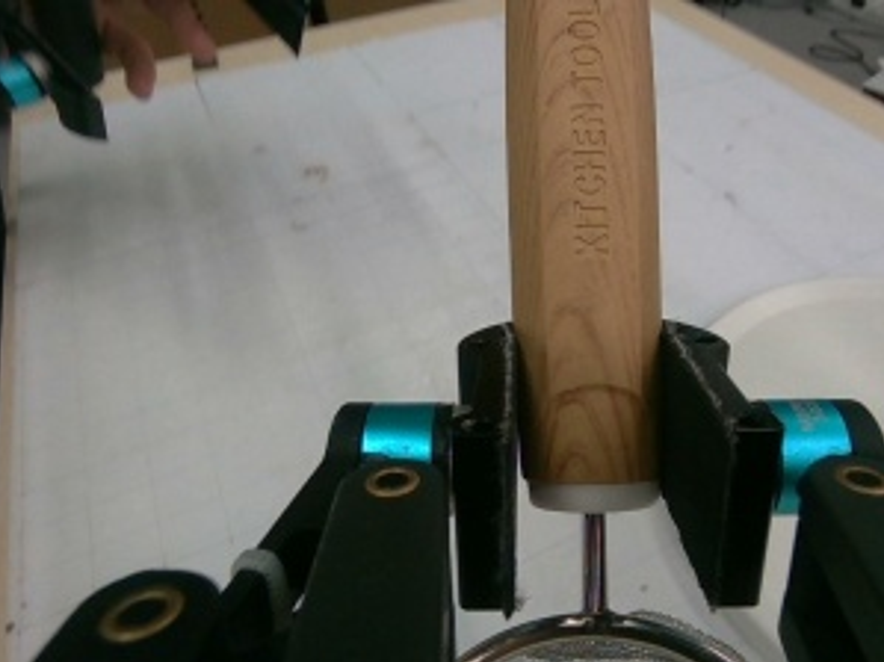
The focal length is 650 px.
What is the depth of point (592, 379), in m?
0.09
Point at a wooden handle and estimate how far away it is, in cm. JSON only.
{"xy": [583, 196], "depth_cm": 9.4}
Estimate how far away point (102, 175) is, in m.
0.41
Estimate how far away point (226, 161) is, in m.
0.42
